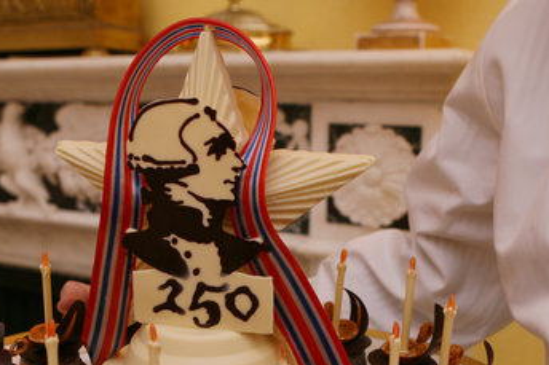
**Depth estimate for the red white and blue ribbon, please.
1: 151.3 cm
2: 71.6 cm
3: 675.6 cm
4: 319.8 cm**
2

